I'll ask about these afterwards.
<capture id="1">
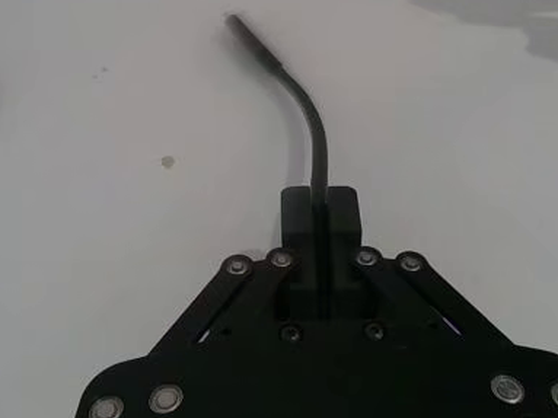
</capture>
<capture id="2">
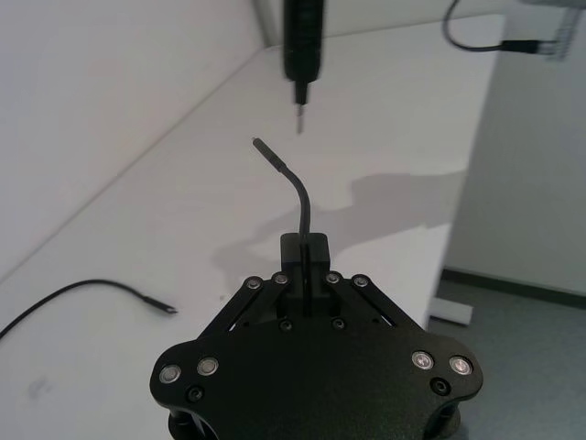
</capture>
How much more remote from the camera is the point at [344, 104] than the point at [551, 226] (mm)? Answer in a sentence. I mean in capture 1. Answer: Seen from the camera, the point at [344, 104] lies further off than the point at [551, 226] by about 39mm.
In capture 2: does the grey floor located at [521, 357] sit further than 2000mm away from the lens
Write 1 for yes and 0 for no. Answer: 0
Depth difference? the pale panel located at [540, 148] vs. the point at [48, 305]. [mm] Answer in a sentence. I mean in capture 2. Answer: The front-to-back separation from the point at [48, 305] back to the pale panel located at [540, 148] is 377mm.
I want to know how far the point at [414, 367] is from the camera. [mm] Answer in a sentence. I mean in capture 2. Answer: Along the camera's viewing axis, the point at [414, 367] is 101mm out.
